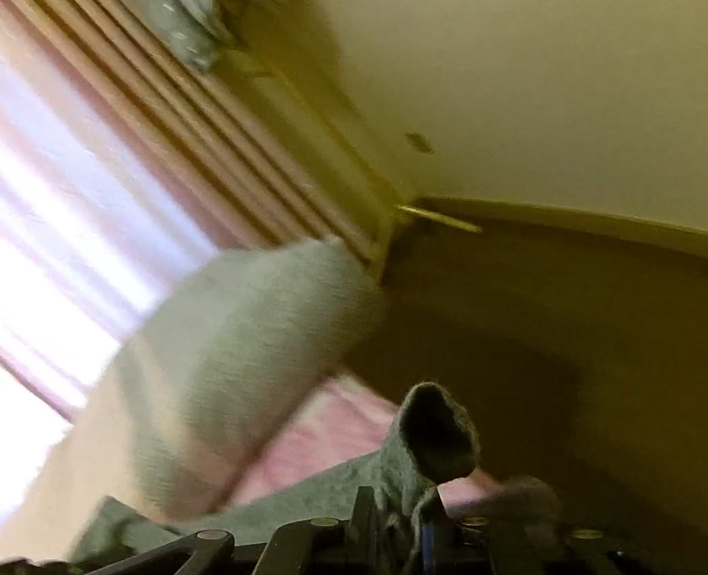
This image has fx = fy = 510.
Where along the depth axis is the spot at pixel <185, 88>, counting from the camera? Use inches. 59.3 inches
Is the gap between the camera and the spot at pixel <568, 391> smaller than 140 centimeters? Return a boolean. True
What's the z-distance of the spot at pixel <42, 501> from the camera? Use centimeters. 84.8 centimeters
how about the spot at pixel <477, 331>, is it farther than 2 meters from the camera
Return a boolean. False
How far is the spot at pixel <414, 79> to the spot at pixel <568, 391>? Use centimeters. 104.9 centimeters
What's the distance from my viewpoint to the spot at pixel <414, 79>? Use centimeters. 153.7 centimeters
